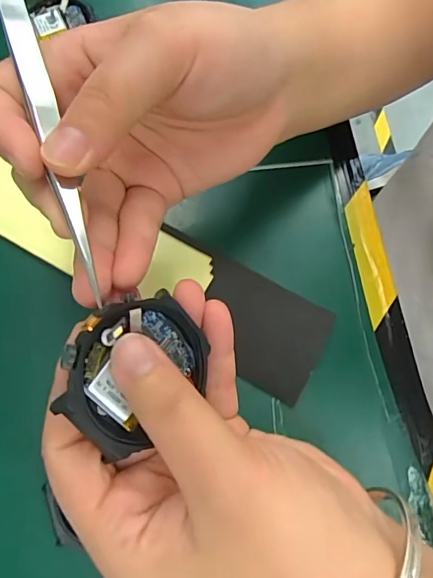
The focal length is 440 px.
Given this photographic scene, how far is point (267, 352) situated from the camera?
9.37 inches

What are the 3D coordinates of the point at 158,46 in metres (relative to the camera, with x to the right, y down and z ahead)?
(-0.018, -0.076, 0.135)

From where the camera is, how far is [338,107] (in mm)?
228

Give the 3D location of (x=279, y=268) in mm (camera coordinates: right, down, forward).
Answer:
(40, -14, 290)

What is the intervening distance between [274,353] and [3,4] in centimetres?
19.6

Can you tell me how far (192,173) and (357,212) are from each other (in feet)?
0.43

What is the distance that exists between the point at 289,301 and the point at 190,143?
109mm

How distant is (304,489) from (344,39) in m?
0.19

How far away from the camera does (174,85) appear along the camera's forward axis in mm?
143

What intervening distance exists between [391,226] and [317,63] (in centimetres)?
17.0

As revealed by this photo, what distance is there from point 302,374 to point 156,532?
0.12m

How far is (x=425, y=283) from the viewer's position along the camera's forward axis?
29.4 cm

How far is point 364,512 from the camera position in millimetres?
149

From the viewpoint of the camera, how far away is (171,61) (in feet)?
0.45

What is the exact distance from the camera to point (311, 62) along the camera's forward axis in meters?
0.19

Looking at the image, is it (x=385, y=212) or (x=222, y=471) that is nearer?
(x=222, y=471)

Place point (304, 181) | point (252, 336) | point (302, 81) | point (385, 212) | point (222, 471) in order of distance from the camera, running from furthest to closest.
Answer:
point (385, 212) > point (304, 181) > point (252, 336) > point (302, 81) > point (222, 471)

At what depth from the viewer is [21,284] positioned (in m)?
0.27

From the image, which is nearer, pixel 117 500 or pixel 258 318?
pixel 117 500

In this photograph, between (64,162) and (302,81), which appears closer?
(64,162)

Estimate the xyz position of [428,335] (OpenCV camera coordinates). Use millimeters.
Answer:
(132, 29, 286)

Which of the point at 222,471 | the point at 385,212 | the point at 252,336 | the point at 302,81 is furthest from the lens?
the point at 385,212
